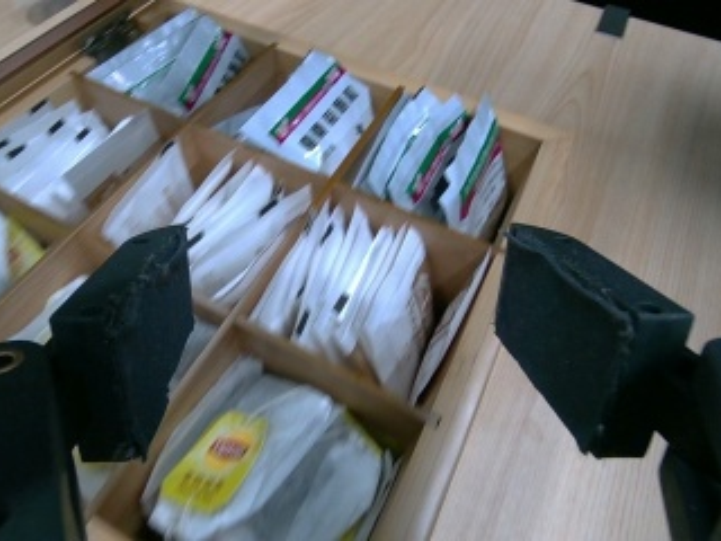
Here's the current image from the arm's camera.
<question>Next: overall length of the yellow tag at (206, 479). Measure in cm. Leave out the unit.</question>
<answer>3.2</answer>
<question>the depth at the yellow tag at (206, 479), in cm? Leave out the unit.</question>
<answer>13.7</answer>
